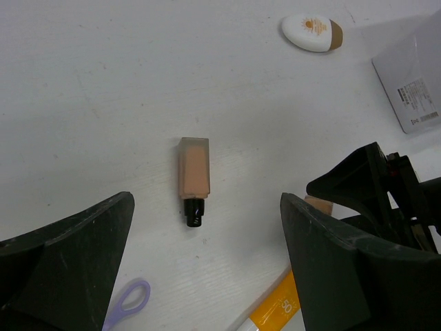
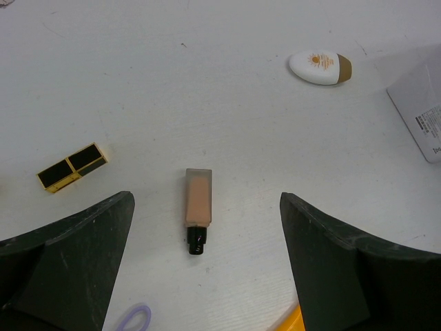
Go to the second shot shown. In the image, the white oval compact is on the right.
